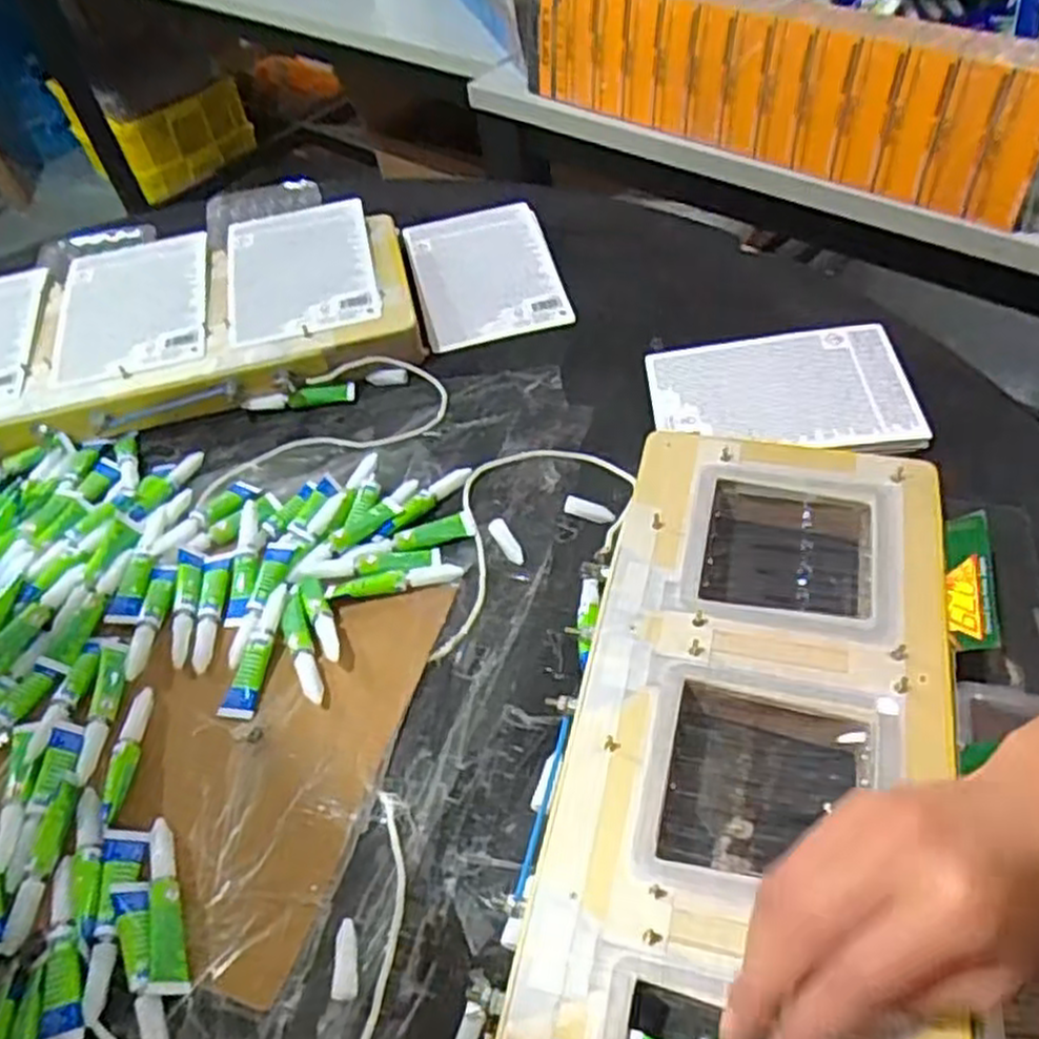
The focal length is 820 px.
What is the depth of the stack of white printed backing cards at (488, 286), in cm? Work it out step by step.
Opposite edges: (415, 291), (553, 260)
Actual size ≈ 11.9 cm
Apparent size = √((553 − 415)² + (291 − 260)²) = 141 px
Distance = focal length × actual size ÷ apparent size = 820 × 11.9 ÷ 141 = 69.2 cm
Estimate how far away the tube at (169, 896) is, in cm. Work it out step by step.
Opposite edges: (165, 821), (165, 996)
Actual size ≈ 8.3 cm
Apparent size = 996 − 821 = 175 px
Distance = focal length × actual size ÷ apparent size = 820 × 8.3 ÷ 175 = 38.9 cm
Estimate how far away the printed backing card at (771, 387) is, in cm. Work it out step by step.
Opposite edges: (647, 387), (911, 387)
Actual size ≈ 18.3 cm
Apparent size = 911 − 647 = 264 px
Distance = focal length × actual size ÷ apparent size = 820 × 18.3 ÷ 264 = 56.8 cm
